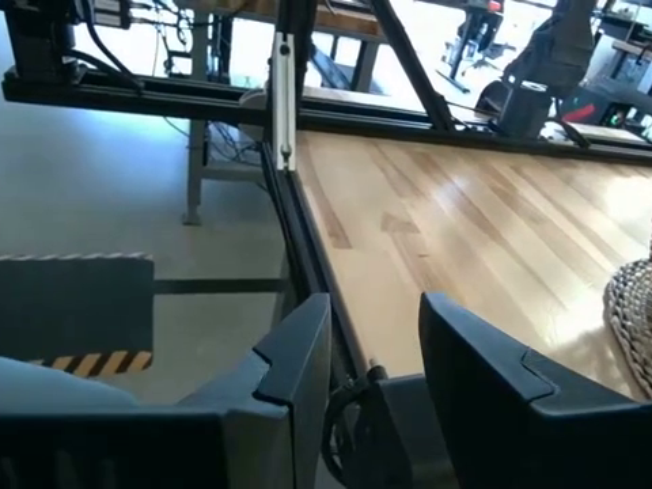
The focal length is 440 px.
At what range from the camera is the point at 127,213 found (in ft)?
5.598

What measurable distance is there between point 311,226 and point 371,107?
0.957 feet

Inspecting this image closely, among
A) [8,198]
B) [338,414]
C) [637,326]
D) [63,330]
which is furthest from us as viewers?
[8,198]

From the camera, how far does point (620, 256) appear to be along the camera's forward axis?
438mm

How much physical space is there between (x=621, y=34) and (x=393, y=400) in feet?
14.878

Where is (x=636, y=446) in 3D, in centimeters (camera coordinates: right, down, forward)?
(2.8, 1.8, 3.9)

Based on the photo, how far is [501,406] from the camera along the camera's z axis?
0.210 feet

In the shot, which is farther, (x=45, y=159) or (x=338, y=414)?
(x=45, y=159)

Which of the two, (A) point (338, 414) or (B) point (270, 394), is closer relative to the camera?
(B) point (270, 394)

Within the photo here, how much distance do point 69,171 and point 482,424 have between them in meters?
2.125

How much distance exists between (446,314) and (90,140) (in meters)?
2.379

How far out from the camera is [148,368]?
1188 millimetres

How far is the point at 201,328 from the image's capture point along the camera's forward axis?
1.337m

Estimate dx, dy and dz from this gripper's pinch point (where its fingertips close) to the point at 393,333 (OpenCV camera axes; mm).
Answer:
(29, 39, 177)

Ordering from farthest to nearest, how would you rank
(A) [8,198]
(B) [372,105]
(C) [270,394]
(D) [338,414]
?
(A) [8,198]
(B) [372,105]
(D) [338,414]
(C) [270,394]

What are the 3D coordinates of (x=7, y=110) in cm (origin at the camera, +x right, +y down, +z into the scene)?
(-154.9, -65.1, 219.9)

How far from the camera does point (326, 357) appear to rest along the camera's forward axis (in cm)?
9.3

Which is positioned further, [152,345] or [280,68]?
[152,345]

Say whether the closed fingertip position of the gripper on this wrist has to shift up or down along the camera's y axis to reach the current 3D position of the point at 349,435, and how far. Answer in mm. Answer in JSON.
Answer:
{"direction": "down", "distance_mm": 74}

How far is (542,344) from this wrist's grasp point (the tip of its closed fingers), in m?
0.245

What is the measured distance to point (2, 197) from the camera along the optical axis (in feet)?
5.408

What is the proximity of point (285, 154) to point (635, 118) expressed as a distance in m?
3.777

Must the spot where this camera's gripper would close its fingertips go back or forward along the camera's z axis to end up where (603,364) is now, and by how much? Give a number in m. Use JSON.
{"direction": "forward", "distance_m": 0.191}

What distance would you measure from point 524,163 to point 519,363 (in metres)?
0.606

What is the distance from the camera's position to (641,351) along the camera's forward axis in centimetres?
30.9

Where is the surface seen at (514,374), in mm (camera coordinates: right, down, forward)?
(28, 19, 65)

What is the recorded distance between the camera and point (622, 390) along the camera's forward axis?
0.282 meters
